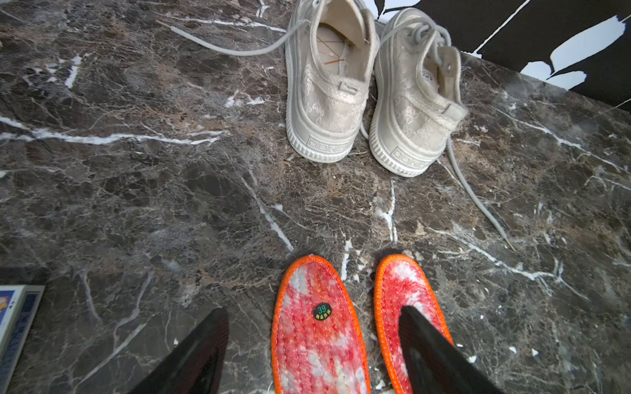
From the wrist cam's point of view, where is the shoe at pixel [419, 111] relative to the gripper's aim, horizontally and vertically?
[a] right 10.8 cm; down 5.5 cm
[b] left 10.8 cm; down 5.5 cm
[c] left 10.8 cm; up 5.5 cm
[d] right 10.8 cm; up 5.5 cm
d
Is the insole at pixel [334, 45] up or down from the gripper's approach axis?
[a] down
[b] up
b
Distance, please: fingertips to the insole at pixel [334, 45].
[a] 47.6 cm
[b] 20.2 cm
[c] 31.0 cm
c
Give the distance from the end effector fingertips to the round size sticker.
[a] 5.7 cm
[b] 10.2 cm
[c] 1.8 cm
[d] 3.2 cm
b
